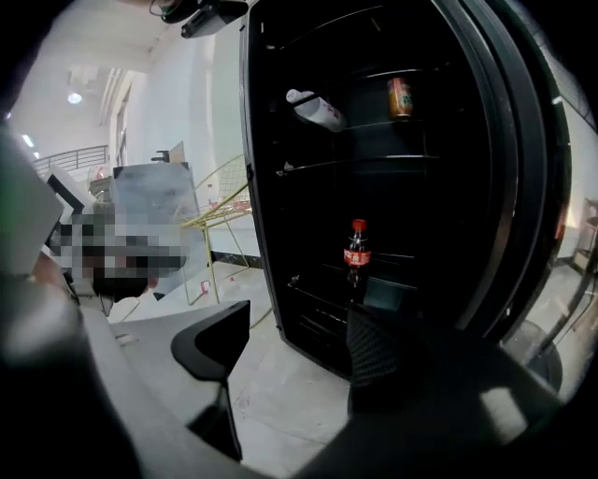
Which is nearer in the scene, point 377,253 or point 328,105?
point 328,105

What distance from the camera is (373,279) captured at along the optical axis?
330 millimetres

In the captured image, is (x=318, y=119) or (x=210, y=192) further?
(x=210, y=192)

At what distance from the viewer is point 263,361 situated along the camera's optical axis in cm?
37.7

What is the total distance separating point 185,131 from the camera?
0.773 metres

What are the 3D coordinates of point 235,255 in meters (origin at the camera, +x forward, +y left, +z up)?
(0.997, 0.453, -0.155)

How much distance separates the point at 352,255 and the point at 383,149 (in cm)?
32.4

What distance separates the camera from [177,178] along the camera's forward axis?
766mm

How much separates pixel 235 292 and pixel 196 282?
366 mm

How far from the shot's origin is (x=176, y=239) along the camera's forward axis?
791 mm

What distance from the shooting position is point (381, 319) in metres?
0.060

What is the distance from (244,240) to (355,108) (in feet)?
2.980

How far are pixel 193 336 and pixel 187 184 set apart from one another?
46.29 inches

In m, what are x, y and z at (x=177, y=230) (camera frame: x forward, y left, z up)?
(0.799, 0.819, 0.029)

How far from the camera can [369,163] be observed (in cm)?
37.5

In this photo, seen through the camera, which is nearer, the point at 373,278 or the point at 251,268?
the point at 373,278

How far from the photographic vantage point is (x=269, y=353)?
1.336 feet
